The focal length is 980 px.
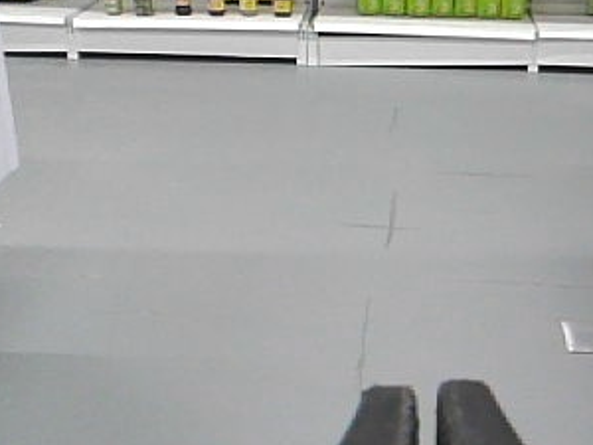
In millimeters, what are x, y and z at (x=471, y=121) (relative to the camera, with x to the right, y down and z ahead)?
(598, -348, 3326)

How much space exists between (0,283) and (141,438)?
71.9 cm

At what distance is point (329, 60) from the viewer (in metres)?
4.002

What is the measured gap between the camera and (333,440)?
5.624ft

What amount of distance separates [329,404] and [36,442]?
19.79 inches

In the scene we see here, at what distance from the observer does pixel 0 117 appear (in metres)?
1.944

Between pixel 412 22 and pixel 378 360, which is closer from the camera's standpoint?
pixel 378 360

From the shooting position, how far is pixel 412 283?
2235 mm

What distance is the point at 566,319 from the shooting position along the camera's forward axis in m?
2.067

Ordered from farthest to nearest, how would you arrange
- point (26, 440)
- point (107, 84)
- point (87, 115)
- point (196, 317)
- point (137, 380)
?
point (107, 84)
point (87, 115)
point (196, 317)
point (137, 380)
point (26, 440)

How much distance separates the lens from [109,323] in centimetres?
211.7

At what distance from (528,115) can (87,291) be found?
1.785 m

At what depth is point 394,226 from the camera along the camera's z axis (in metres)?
2.536

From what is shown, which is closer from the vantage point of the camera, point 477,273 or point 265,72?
point 477,273

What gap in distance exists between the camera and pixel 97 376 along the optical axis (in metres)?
1.928

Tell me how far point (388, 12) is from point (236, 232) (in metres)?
1.881

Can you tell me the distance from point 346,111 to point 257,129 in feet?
1.161

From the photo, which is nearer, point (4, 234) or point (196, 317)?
point (196, 317)

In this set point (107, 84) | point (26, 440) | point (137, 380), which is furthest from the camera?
point (107, 84)

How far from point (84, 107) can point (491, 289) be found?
184.9 centimetres

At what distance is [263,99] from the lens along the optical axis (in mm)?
3591

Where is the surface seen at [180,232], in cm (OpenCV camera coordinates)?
(-28.9, 2.5, 252.6)

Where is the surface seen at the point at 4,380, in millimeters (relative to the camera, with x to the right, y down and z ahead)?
(-540, 296, 1934)
